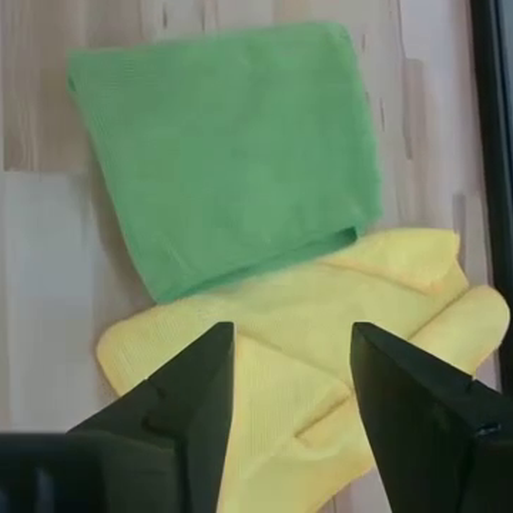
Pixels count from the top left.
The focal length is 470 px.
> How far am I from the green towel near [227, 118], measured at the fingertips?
~229 mm
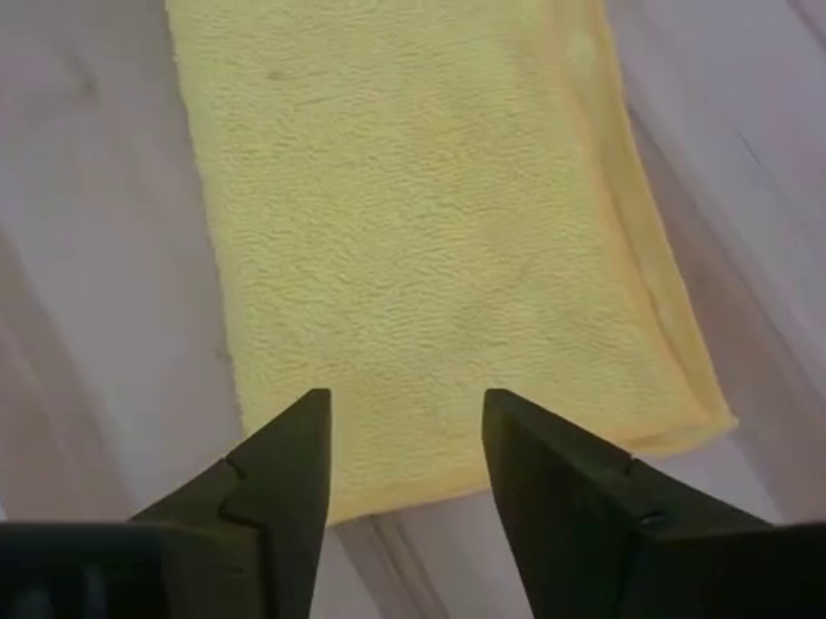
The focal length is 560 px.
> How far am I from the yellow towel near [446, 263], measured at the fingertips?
~92 mm
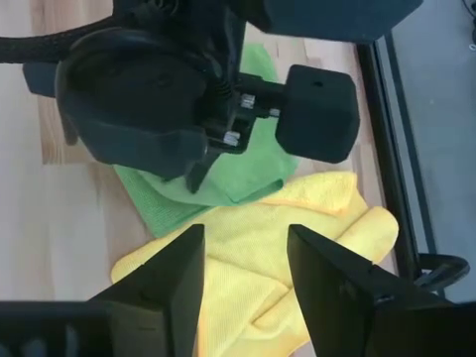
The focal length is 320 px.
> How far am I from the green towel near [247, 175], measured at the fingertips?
~224 mm
